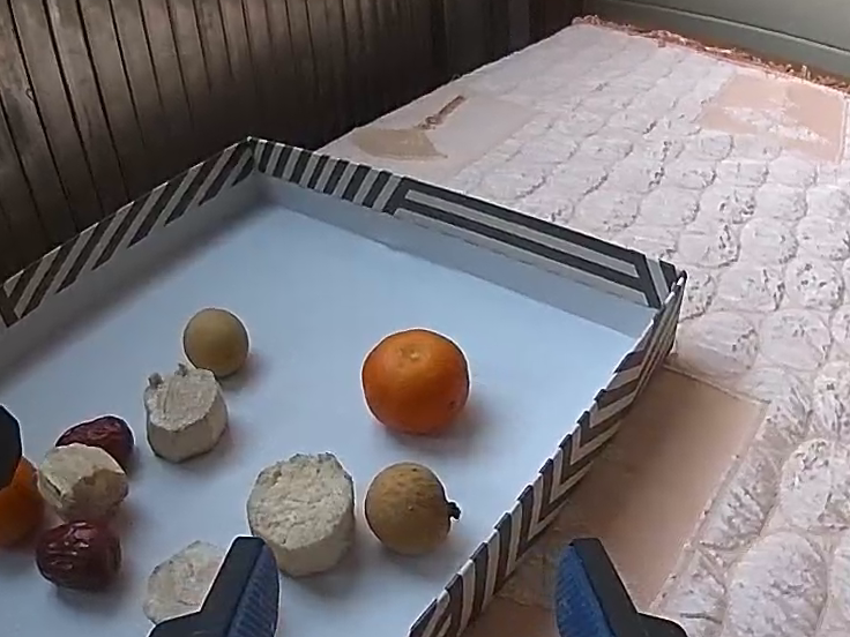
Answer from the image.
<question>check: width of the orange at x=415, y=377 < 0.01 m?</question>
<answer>Nope.</answer>
